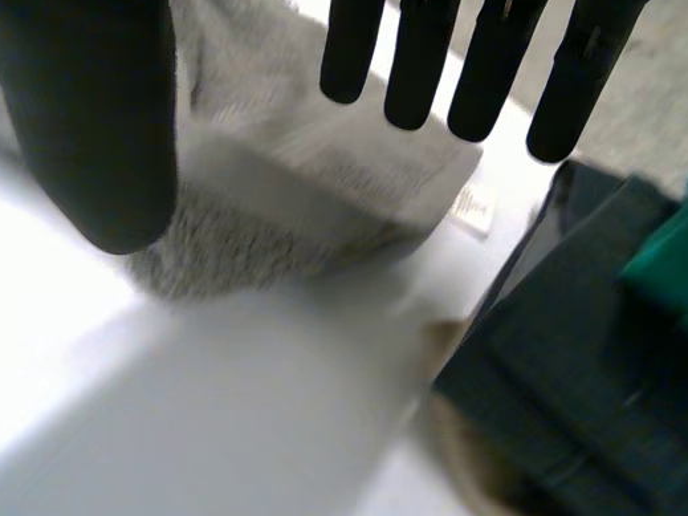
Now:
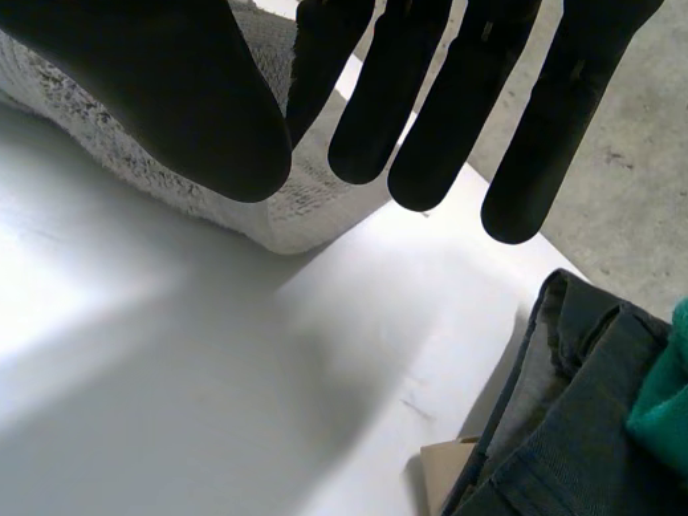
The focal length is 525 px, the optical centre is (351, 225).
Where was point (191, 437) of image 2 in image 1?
[175, 323]
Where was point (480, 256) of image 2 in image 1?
[490, 158]
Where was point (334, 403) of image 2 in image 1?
[327, 292]
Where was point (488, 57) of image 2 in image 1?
moved
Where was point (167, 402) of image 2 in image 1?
[149, 293]
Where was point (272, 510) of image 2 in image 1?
[261, 386]
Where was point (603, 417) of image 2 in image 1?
[595, 270]
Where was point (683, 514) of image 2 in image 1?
[676, 352]
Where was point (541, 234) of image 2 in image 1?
hidden
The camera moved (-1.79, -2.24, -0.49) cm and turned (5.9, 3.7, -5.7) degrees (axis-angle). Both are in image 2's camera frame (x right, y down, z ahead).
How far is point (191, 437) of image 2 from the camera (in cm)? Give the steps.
Match in image 1: (175, 323)
Lens distortion: small
Corrected for the turn = (175, 323) rotated by (-5.9, -3.7, 5.7) degrees = (120, 363)
Parallax in y = 363 − 437 = -74 px
Pixels from centre = 363 − 225 = 138 px
Depth = (focal length × move down − pixels from centre × move ahead) / parallax = (525 × (-2.24) − 138 × (-0.49)) / (-74) = (-1176 − (-67.62)) / (-74) = -1108.38 / (-74) = 15.0 cm
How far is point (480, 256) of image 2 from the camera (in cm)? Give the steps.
Match in image 1: (490, 158)
Lens distortion: small
Corrected for the turn = (490, 158) rotated by (-5.9, -3.7, 5.7) degrees = (457, 225)
Parallax in y = 225 − 256 = -31 px
Pixels from centre = 225 − 225 = 0 px
Depth = (focal length × move down − pixels from centre × move ahead) / parallax = (525 × (-2.24) − 0 × (-0.49)) / (-31) = (-1176 − 0) / (-31) = -1176 / (-31) = 37.9 cm
